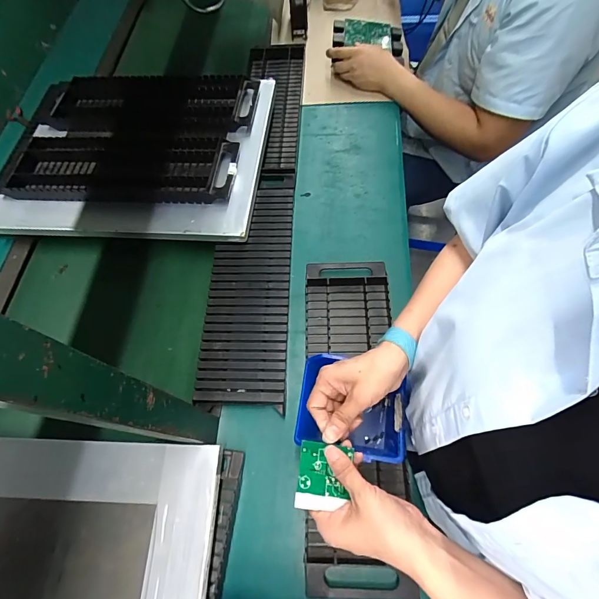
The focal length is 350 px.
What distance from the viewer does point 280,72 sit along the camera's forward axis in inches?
35.21

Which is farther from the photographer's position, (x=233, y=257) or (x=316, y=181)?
(x=316, y=181)

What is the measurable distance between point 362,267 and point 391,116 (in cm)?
42.9

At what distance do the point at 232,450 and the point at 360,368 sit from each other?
27.5 cm

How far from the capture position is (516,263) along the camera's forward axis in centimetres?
22.9

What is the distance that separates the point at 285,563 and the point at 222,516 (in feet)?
0.33

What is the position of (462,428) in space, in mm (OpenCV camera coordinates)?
(115, 91, 247)

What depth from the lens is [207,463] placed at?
46.4 centimetres

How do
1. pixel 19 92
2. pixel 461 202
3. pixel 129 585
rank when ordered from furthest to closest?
pixel 129 585 → pixel 461 202 → pixel 19 92

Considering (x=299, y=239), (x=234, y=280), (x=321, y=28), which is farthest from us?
(x=321, y=28)

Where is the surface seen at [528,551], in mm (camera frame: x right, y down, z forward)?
(123, 135, 189)

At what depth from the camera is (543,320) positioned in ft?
0.67

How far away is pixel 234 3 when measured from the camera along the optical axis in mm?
963

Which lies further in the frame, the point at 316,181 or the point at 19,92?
the point at 316,181

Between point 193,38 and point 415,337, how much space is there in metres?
1.25

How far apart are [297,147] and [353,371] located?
59.1 cm

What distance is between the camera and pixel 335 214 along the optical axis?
0.70 m

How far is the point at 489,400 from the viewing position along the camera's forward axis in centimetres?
22.4

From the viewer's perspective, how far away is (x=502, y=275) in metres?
0.24

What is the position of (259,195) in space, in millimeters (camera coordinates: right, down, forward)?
(-78, -201, 681)

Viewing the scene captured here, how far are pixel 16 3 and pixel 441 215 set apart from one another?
1727mm

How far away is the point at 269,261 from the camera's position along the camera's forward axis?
61.2 centimetres

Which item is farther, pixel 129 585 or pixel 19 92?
pixel 129 585
